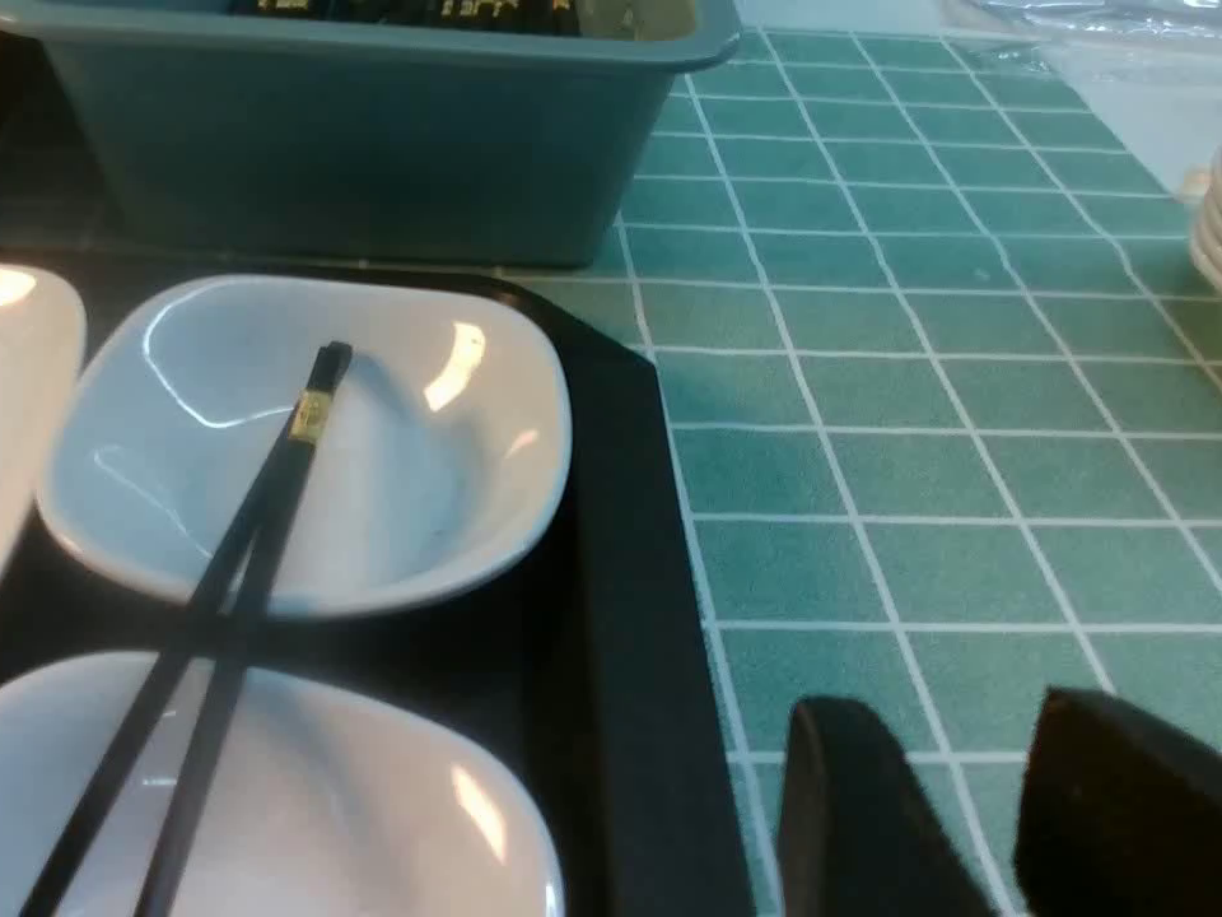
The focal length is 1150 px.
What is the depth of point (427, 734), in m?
0.219
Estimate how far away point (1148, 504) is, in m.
0.336
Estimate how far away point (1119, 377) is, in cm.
38.1
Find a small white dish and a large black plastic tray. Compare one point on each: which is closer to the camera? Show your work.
Small white dish: at (441, 466), depth: about 31.8 cm
Large black plastic tray: at (547, 664), depth: about 26.6 cm
Comparison: 26.6 < 31.8
Closer: large black plastic tray
